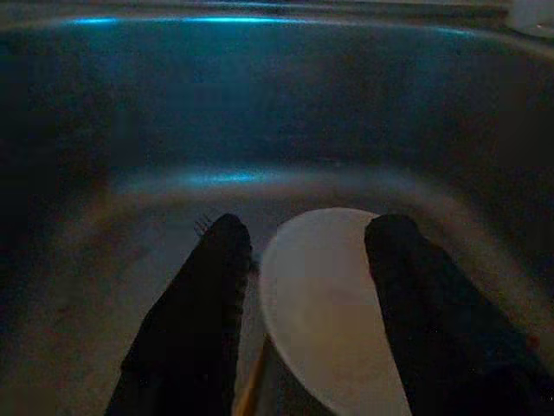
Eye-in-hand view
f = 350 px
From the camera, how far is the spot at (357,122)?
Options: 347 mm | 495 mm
347 mm

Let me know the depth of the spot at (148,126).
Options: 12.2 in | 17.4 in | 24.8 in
12.2 in

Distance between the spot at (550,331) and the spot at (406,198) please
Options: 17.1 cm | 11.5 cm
17.1 cm

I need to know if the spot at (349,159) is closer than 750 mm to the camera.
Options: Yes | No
Yes

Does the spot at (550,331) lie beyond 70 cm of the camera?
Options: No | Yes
No

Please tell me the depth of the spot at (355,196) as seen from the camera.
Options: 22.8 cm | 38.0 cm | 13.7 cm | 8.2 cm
38.0 cm

